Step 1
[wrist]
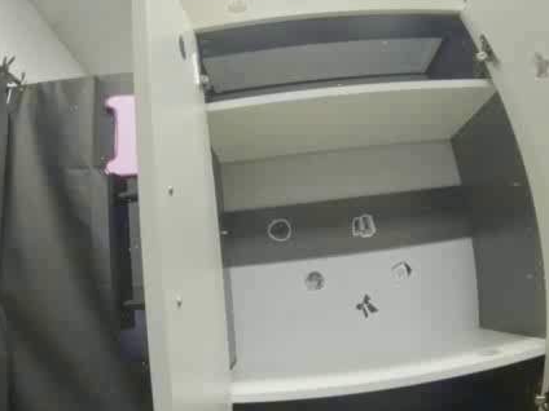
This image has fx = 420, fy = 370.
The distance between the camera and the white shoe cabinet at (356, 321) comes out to 75.5cm.
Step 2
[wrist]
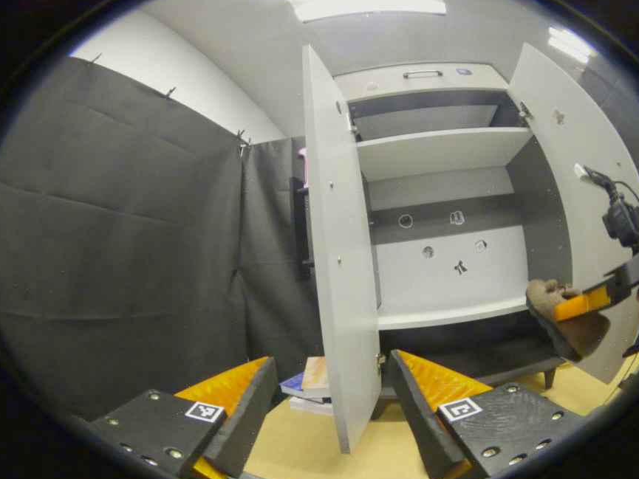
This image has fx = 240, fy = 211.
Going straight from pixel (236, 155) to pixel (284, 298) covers 99.8cm.
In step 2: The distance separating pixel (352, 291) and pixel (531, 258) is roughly 62.2cm.
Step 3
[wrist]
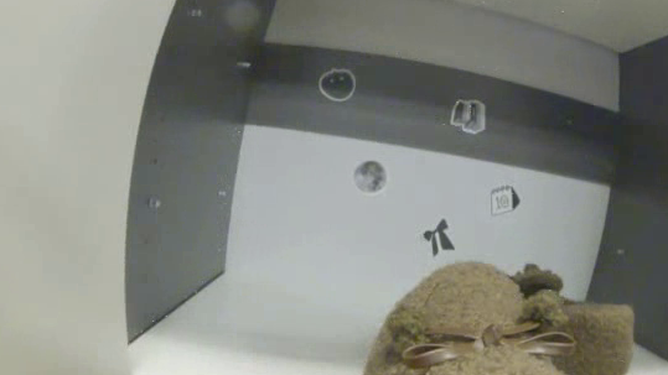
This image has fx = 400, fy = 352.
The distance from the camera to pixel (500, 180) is 45.6cm.
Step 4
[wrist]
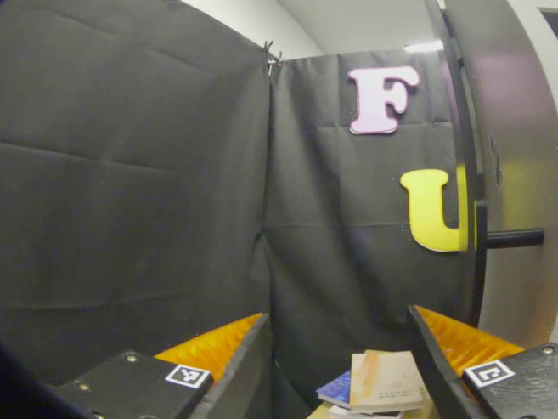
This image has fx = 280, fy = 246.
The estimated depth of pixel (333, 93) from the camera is 99.7cm.
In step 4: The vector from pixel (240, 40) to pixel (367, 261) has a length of 122.7cm.
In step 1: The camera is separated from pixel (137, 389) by 100.1cm.
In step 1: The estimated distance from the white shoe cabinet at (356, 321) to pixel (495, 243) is 31.6cm.
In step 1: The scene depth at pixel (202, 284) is 42.6cm.
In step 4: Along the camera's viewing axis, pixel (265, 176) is 110.5cm out.
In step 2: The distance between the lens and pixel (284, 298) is 110.7cm.
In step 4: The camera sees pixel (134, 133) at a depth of 71.4cm.
